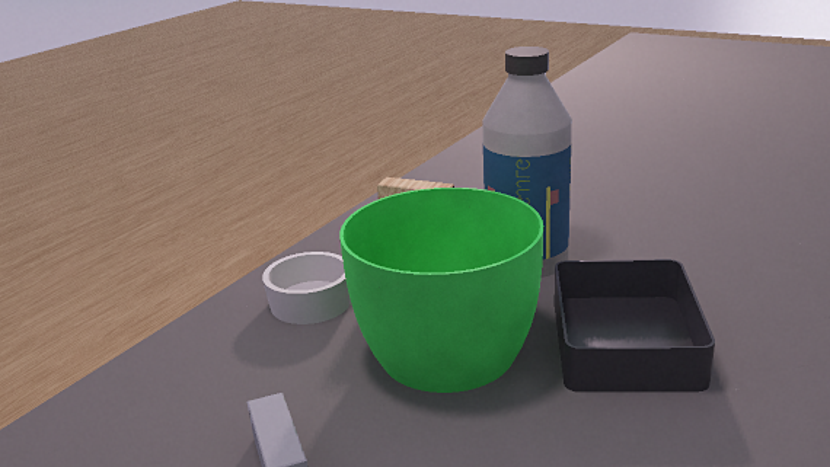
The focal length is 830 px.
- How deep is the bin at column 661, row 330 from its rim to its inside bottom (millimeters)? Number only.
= 29
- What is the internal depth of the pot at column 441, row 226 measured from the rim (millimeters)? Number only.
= 86
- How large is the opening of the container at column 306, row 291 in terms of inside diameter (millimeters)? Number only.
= 55
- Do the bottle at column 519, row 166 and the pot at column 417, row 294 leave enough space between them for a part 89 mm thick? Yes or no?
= No
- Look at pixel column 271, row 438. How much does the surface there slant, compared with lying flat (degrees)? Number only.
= 0
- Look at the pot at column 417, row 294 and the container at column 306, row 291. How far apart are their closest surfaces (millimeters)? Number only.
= 36
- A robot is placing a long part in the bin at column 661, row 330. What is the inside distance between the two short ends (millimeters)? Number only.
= 107
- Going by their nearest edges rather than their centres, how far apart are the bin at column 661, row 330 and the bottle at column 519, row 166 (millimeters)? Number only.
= 35
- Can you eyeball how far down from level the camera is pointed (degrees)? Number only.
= 25
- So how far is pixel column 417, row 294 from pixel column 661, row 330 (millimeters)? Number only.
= 187
